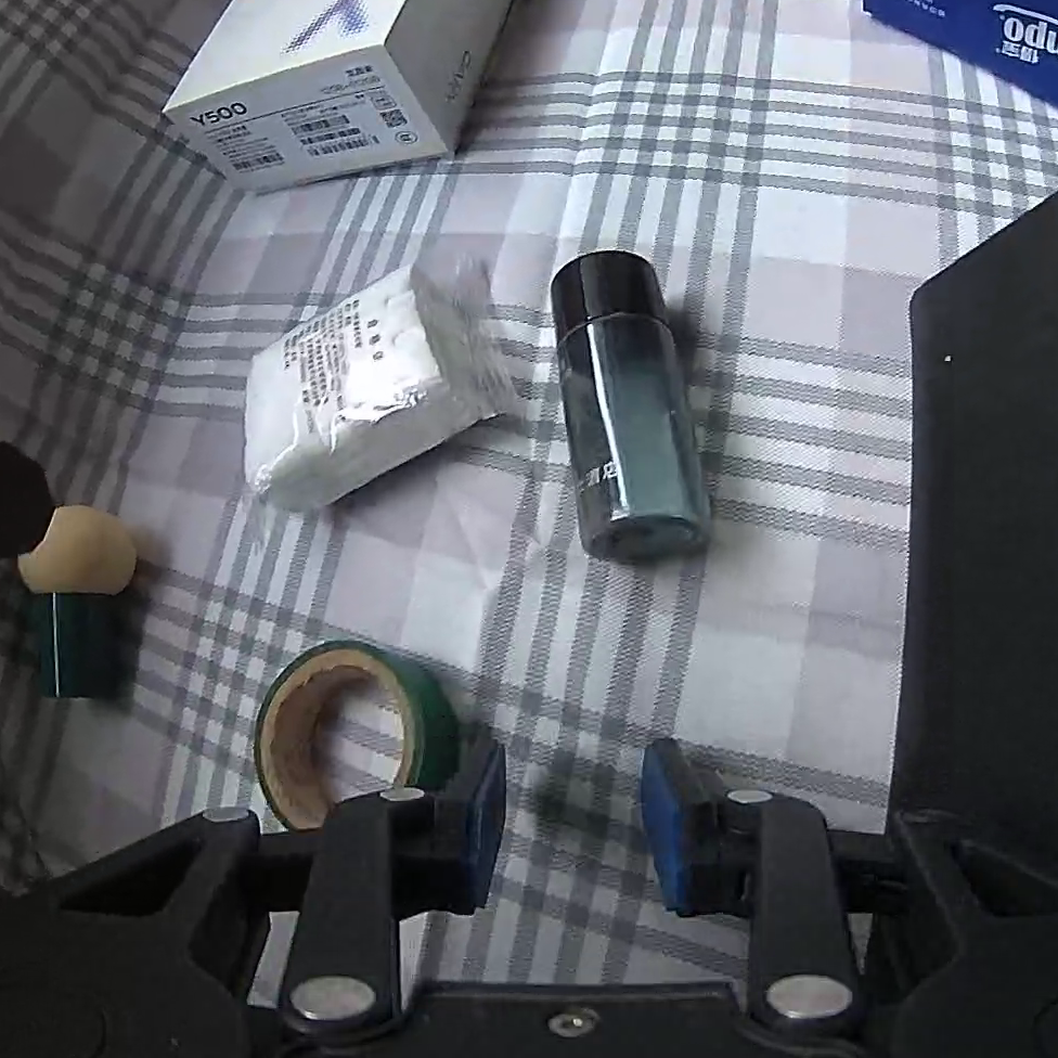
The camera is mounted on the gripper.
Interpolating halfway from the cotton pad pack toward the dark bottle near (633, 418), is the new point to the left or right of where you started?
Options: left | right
right
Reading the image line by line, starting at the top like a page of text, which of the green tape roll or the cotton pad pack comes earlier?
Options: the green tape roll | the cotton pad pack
the cotton pad pack
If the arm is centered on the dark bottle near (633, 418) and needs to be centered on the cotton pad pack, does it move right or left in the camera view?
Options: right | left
left
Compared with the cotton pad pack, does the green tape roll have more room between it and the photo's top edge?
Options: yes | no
yes
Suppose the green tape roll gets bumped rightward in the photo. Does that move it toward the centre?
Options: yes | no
yes
